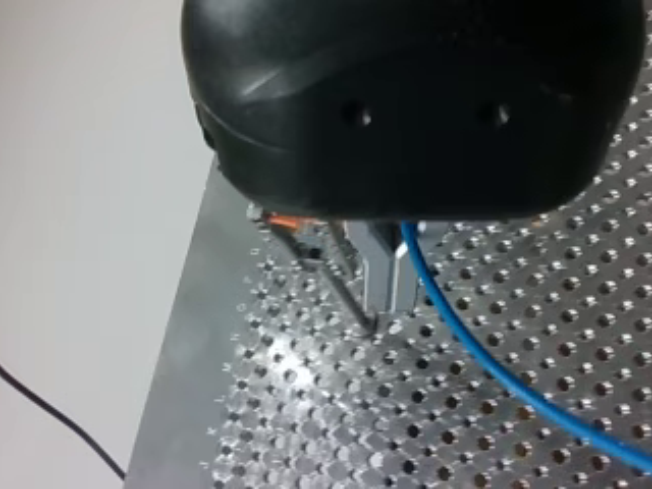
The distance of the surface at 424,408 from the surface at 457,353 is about 0.038 m.
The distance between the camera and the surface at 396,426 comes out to 0.358 m.
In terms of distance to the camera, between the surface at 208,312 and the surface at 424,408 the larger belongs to the surface at 208,312.
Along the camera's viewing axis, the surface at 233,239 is 0.434 m out.
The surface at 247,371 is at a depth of 0.392 m.
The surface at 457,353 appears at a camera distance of 0.366 m.
